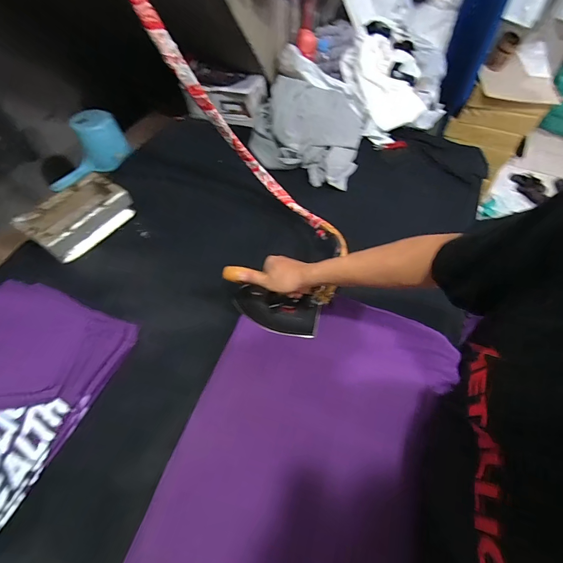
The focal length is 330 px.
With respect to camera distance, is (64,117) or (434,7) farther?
(434,7)

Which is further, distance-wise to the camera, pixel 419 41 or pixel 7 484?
pixel 419 41

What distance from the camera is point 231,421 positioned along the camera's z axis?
1.920ft

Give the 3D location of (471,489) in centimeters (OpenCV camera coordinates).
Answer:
(31.5, 34.1, 51.3)

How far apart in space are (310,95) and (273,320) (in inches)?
27.34

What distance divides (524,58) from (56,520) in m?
2.171

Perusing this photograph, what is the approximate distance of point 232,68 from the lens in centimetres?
102.3

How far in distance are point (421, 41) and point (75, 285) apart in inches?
61.00

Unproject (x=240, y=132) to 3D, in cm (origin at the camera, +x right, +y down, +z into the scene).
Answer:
(-13.0, -50.9, 112.8)

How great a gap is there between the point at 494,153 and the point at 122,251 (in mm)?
1686

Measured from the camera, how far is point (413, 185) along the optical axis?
1.011m

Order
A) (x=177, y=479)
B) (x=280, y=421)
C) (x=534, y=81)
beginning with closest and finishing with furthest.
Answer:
(x=177, y=479) < (x=280, y=421) < (x=534, y=81)

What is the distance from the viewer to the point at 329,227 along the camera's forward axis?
74.7cm

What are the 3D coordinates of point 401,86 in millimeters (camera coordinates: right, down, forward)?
(398, -641, 1032)

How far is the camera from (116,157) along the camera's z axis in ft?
3.491

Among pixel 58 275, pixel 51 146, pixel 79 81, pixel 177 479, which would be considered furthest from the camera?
pixel 51 146

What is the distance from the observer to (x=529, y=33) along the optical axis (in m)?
1.313

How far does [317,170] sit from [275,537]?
861mm

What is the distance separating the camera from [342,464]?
0.560 meters

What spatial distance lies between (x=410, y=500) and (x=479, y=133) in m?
1.585

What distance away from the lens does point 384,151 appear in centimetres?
104.3

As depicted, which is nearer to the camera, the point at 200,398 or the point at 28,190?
the point at 200,398

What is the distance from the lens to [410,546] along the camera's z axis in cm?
47.3
